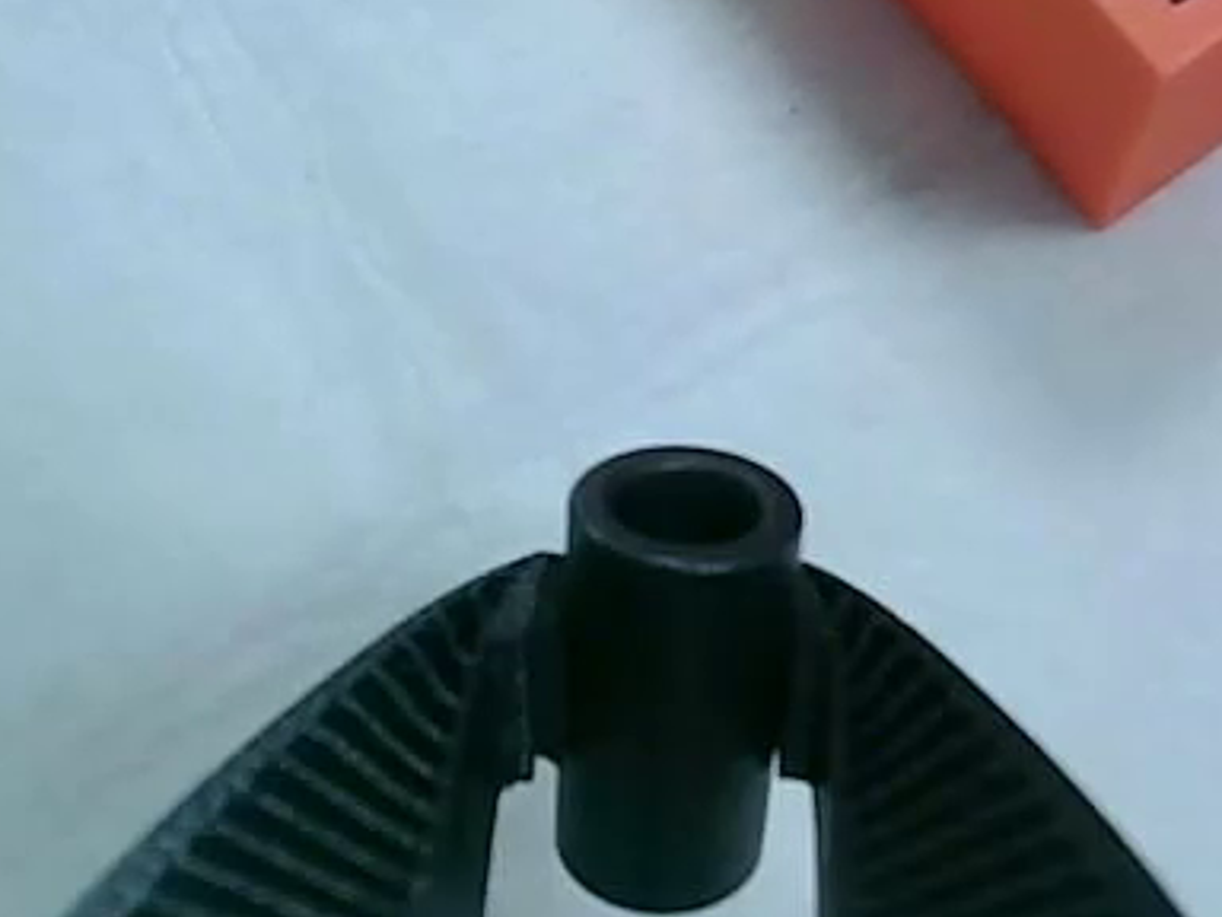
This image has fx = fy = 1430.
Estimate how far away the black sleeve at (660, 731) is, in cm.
13.2
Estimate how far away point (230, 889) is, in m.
0.090
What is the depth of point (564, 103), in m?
0.204
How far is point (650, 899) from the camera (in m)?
0.134
